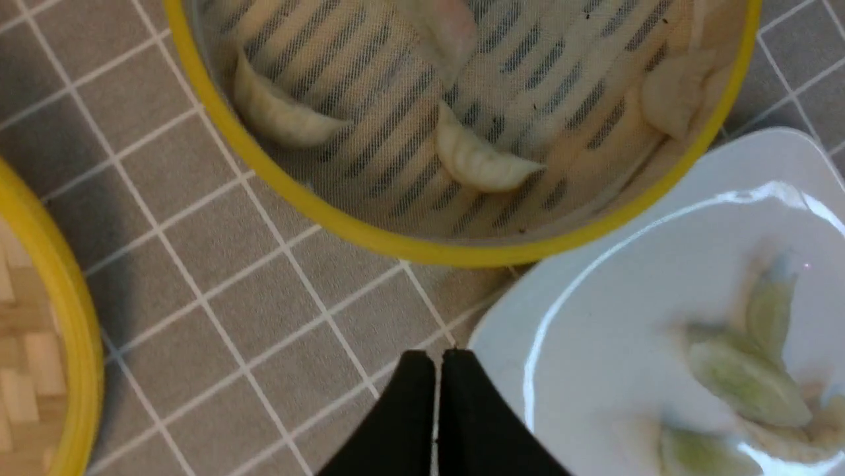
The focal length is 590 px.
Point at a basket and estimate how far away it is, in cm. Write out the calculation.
Position in the image: (368, 182)
Edge pixels: (222, 133), (716, 133)
Apparent size = 716 - 222 = 494 px
Real size ≈ 21.0 cm
Distance = focal length · real size / apparent size = 590 · 21.0 / 494 = 25.1 cm
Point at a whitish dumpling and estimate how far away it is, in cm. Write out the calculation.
Position in the image: (491, 170)
Edge pixels: (436, 132), (519, 185)
Apparent size = √((519 - 436)² + (185 - 132)²) = 98 px
Real size ≈ 4.7 cm
Distance = focal length · real size / apparent size = 590 · 4.7 / 98 = 28.3 cm
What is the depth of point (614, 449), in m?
0.304
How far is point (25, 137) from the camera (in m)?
0.290
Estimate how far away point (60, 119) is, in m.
0.293
